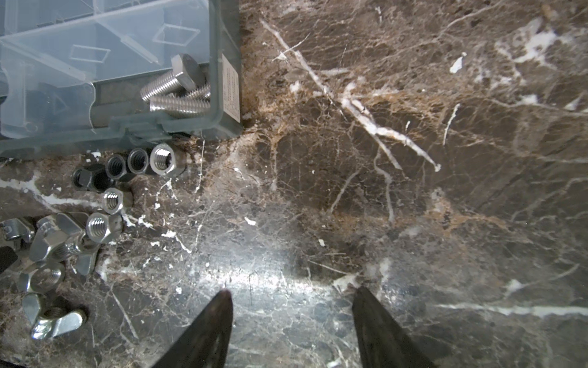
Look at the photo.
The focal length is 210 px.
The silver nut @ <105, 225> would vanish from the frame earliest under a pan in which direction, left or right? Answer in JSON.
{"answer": "right"}
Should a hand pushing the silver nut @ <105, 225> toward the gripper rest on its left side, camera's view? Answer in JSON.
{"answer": "yes"}
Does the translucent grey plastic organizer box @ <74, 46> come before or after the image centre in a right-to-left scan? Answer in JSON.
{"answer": "after"}
